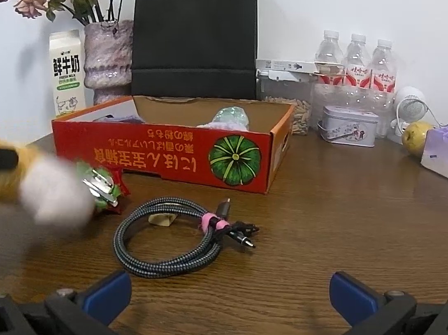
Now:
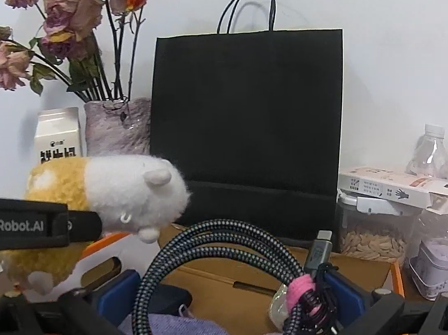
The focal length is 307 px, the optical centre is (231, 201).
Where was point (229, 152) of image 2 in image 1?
[185, 48]
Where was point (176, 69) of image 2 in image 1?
[150, 0]
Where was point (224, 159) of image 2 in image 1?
[182, 52]
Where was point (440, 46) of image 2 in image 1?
out of view
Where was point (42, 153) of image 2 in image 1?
[55, 60]
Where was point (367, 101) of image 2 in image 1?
[282, 17]
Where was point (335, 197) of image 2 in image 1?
[254, 72]
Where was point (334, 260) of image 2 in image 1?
[253, 105]
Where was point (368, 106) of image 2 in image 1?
[282, 21]
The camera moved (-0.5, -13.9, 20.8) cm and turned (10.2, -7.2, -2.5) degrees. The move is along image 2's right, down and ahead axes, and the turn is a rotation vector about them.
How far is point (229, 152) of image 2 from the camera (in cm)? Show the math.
Match in image 1: (185, 48)
Lens distortion: too large to triangulate
Depth by eye ≈ 38.4 cm
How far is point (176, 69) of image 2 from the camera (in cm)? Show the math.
Match in image 1: (150, 0)
Lens distortion: too large to triangulate
Depth by eye ≈ 37.7 cm
